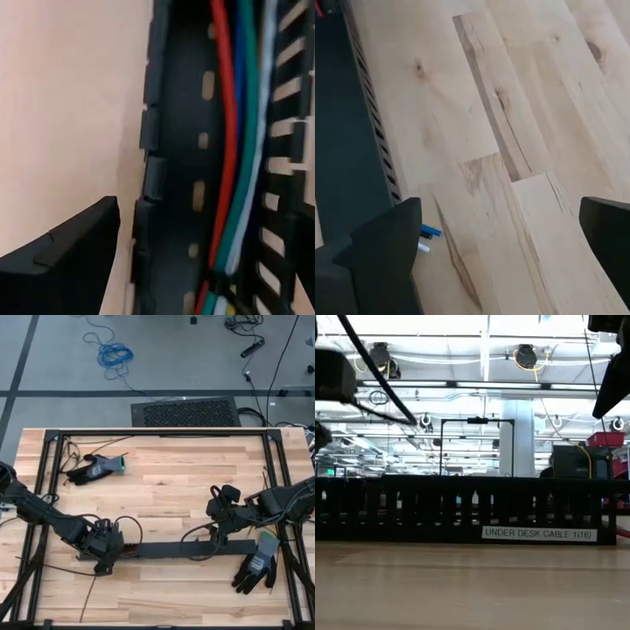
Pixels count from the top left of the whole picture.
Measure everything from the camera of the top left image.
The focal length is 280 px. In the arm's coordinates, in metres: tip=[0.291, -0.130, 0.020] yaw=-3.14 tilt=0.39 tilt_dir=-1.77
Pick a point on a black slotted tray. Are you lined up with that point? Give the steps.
Black slotted tray: at (182, 131)
Spot straight below the gripper: (195, 205)
Offset right in the picture ≈ -0.006 m
Offset up in the picture ≈ 0.032 m
Picture right, in the arm's axes = (cos(yaw), sin(yaw)) = (cos(-3.14), sin(-3.14)) = (-1.000, -0.002)
Picture up, in the arm's axes = (-sin(yaw), cos(yaw)) = (0.002, -1.000)
Move = offset right · picture right + offset up · picture up = -0.006 · (-1.000, -0.002) + 0.032 · (0.002, -1.000) = (0.006, -0.032) m
Goal = tip + move = (0.291, -0.130) + (0.006, -0.032) = (0.297, -0.162) m
Distance to move = √(0.006² + (-0.032)²) = 0.033 m
Lined up (within 0.02 m)? 0.033 ≥ 0.02, so no
